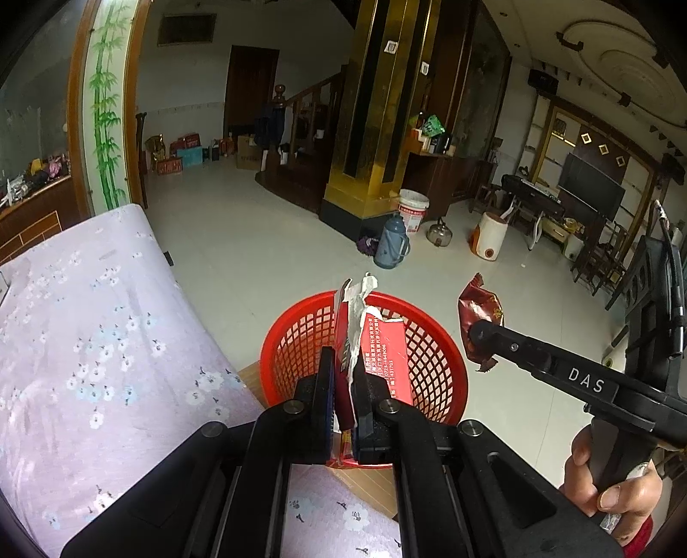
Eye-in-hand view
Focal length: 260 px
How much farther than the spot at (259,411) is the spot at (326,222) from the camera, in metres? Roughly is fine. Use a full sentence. Seen from the camera, the spot at (326,222) lies further off than the spot at (259,411) by about 2.01 m.
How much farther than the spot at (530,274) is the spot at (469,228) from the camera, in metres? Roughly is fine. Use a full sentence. Seen from the camera, the spot at (469,228) lies further off than the spot at (530,274) by about 0.55 m.
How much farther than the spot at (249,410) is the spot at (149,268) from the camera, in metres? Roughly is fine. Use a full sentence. Seen from the camera, the spot at (149,268) lies further off than the spot at (249,410) by about 0.13 m.
